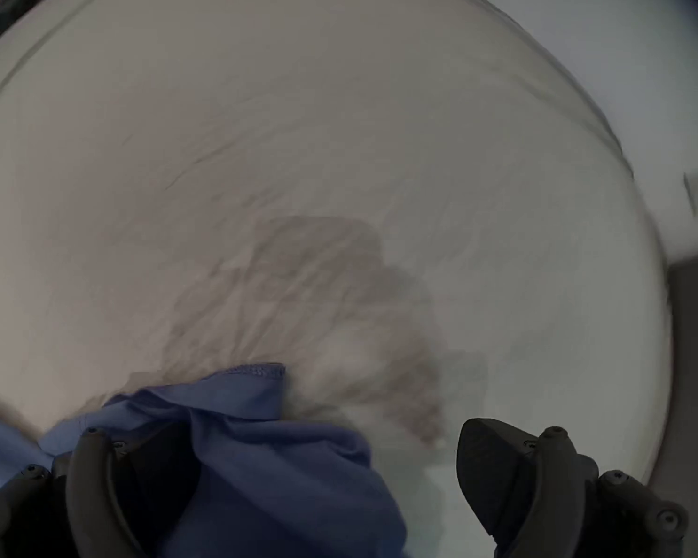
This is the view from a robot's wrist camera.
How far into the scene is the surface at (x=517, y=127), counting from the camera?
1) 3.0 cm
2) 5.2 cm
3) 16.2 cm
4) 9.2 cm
3) 16.2 cm
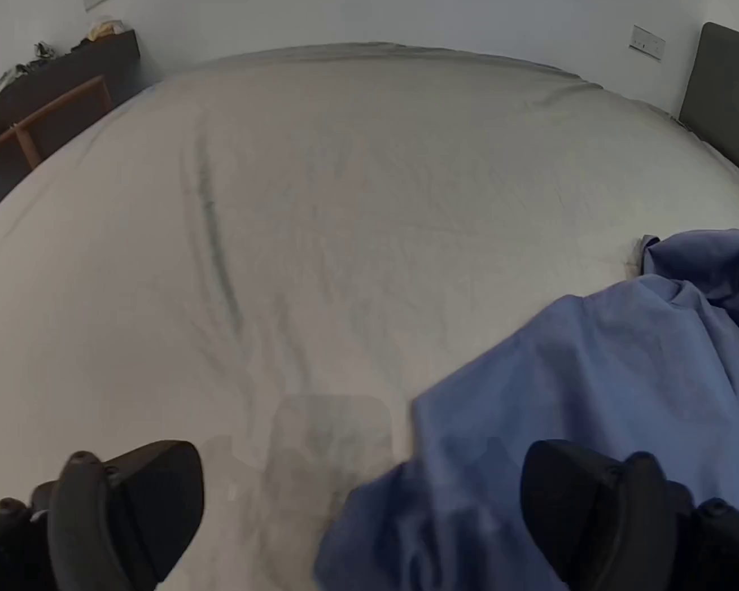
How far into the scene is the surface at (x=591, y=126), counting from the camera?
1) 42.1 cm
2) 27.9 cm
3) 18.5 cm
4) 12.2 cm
1) 42.1 cm
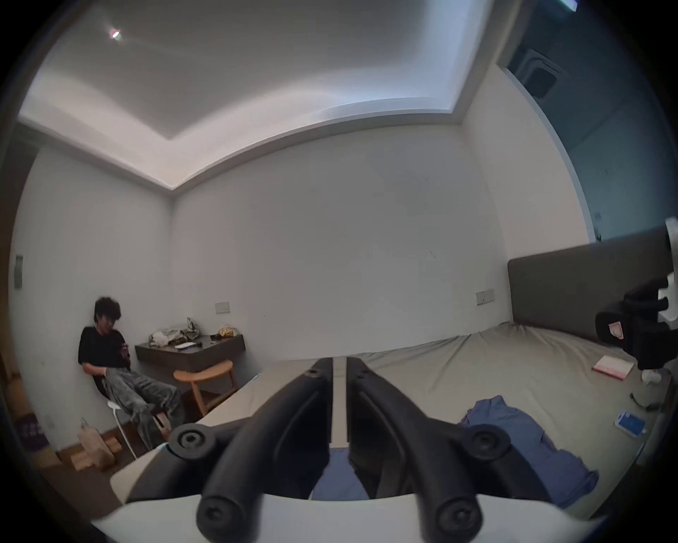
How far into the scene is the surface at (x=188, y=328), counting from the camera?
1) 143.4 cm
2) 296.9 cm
1) 143.4 cm
